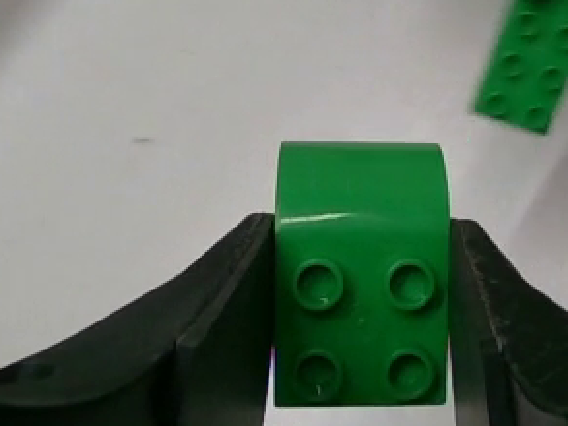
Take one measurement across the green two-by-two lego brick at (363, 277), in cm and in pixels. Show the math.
True size ≈ 4.8 cm
Opposite edges: (363, 144), (363, 405)
Size in pixels = 405 - 144 = 261 px
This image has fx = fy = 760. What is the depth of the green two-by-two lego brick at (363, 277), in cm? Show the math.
Distance = focal length · true size / size in pixels = 760 · 4.8 / 261 = 14.0 cm
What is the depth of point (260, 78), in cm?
45.1
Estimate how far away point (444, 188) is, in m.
0.140
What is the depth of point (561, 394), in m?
0.067
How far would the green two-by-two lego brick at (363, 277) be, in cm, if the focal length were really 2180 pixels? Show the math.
Distance = focal length · true size / size in pixels = 2180 · 4.8 / 261 = 40.1 cm
